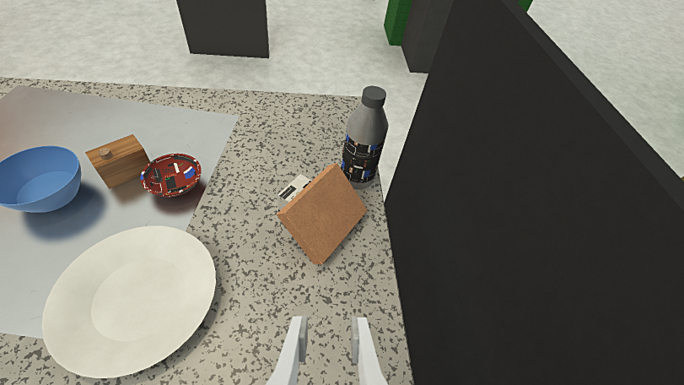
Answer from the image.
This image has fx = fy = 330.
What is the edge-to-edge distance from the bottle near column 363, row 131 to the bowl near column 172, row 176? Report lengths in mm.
209 millimeters
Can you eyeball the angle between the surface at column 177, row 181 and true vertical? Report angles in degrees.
90 degrees
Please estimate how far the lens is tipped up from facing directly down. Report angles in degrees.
40 degrees
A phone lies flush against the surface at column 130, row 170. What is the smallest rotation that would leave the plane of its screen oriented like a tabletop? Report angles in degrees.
90 degrees
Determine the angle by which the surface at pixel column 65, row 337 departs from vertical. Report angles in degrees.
66 degrees
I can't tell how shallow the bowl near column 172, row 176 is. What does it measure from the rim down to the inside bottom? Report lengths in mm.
19 millimeters
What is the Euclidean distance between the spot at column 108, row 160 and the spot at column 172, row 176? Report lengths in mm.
82 millimeters
